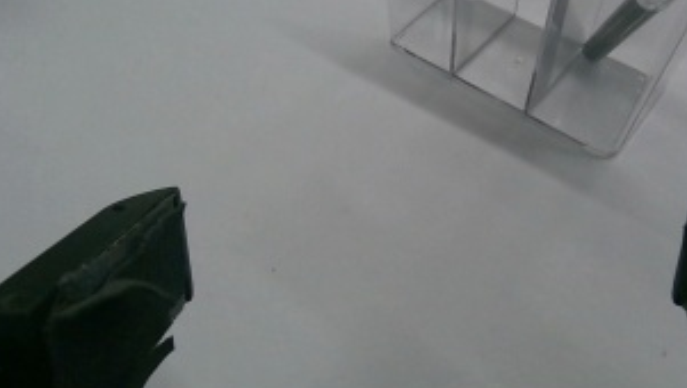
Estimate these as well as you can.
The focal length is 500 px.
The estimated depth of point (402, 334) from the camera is 178 mm.
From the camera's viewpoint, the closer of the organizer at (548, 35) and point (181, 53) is the organizer at (548, 35).
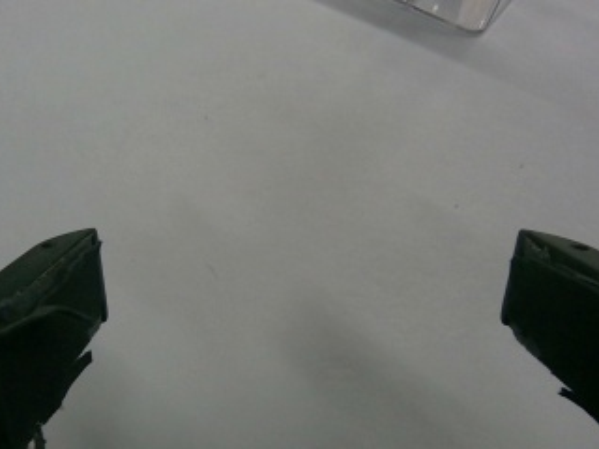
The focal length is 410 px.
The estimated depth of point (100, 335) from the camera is 145 mm.
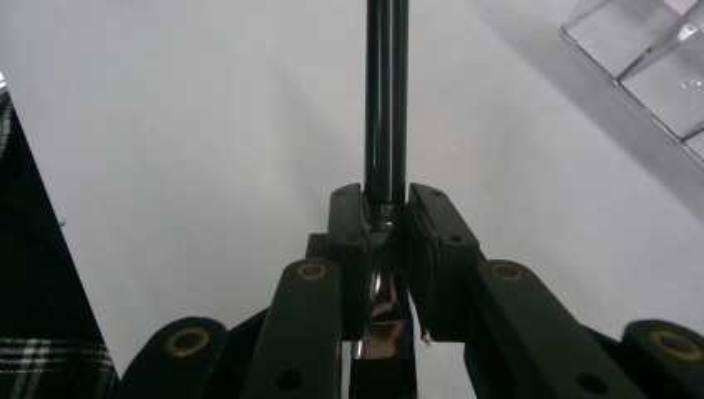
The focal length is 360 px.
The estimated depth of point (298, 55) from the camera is 205 mm.
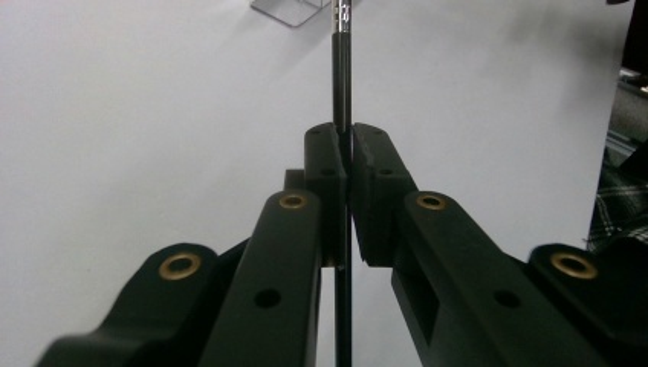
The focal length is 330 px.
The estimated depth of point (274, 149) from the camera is 236 mm.
